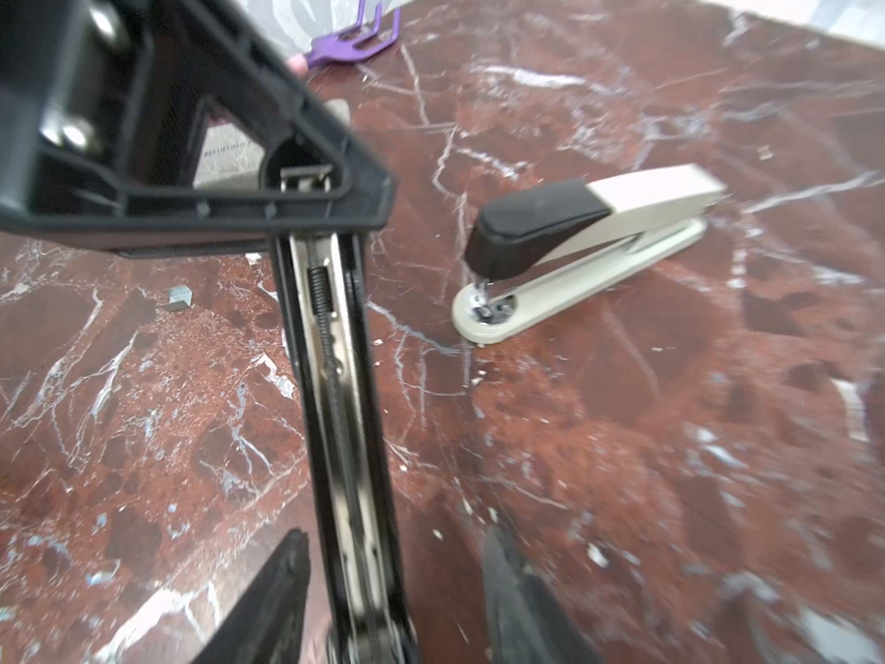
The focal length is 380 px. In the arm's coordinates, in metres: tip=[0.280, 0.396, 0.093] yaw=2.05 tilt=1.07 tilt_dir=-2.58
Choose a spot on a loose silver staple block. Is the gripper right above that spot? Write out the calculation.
Loose silver staple block: pixel (179, 298)
Going straight down, the gripper lands at: (395, 553)
Gap right in the picture ≈ -0.158 m
Gap up in the picture ≈ 0.154 m
Picture right, in the arm's axes = (cos(yaw), sin(yaw)) = (cos(2.05), sin(2.05)) = (-0.461, 0.887)
Picture up, in the arm's axes = (-sin(yaw), cos(yaw)) = (-0.887, -0.461)
Move = gap right × picture right + gap up × picture up = -0.158 × (-0.461, 0.887) + 0.154 × (-0.887, -0.461) = (-0.064, -0.211) m
Target = tip + move = (0.280, 0.396) + (-0.064, -0.211) = (0.216, 0.185) m
Distance to move = √((-0.064)² + (-0.211)²) = 0.220 m
Lined up (within 0.02 m)? 0.220 ≥ 0.02, so no
